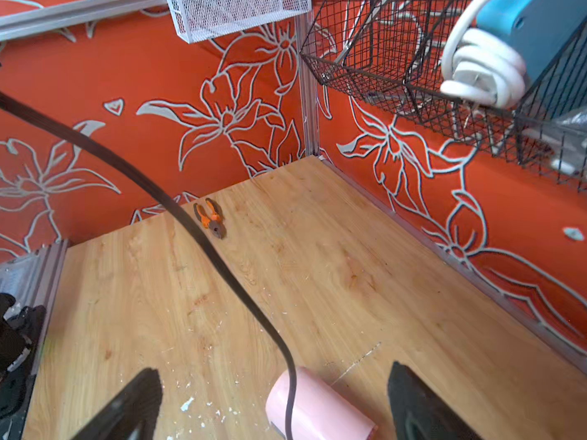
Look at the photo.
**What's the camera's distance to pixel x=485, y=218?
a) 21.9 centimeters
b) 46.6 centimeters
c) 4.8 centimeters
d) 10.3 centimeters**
b)

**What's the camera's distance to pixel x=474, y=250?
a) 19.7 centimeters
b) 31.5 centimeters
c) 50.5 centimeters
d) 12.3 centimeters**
c)

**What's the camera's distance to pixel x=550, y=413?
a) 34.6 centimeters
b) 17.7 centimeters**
a)

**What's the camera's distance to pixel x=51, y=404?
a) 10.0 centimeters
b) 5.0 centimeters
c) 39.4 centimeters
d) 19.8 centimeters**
c)

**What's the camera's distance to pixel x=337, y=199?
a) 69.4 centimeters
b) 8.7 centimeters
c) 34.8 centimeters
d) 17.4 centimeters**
a)

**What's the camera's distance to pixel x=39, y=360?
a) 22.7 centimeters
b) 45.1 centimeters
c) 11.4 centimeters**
b)

